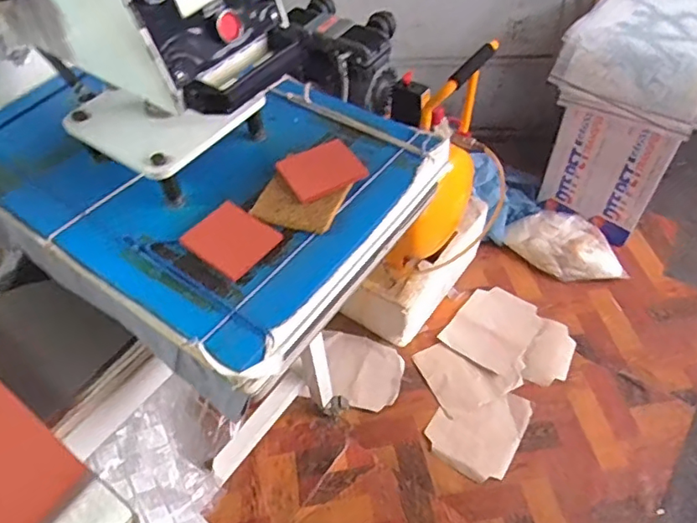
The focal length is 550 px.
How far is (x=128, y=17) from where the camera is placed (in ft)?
1.479

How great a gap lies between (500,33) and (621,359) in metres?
1.083

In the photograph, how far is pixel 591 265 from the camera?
173.4cm

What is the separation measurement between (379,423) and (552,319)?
637 millimetres

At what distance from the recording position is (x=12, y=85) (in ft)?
2.696

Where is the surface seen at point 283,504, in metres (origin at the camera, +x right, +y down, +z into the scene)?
(-0.162, 0.606, 1.363)

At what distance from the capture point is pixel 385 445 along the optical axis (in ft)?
4.697

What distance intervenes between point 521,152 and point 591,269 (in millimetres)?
538

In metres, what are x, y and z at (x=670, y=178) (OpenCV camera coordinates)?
(1.205, -0.312, 2.042)

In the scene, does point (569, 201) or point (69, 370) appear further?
point (569, 201)

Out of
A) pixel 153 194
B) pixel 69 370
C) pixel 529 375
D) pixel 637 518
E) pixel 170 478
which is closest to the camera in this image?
pixel 153 194

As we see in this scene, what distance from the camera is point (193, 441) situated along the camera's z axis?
113.0 centimetres

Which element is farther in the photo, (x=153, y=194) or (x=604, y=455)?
(x=604, y=455)

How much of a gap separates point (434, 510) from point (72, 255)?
1059 mm

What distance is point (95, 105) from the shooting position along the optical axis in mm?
677

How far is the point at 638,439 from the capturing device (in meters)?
1.433

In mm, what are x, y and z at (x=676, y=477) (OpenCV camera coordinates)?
(819, 539, 1363)

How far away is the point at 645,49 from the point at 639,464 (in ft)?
3.485

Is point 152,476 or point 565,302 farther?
point 565,302

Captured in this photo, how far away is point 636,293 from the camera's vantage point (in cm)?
173.2

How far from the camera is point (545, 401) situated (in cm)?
150.5

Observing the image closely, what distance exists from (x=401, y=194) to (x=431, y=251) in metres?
0.868

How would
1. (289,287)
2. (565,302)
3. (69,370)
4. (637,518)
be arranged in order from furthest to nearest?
(565,302) → (637,518) → (69,370) → (289,287)
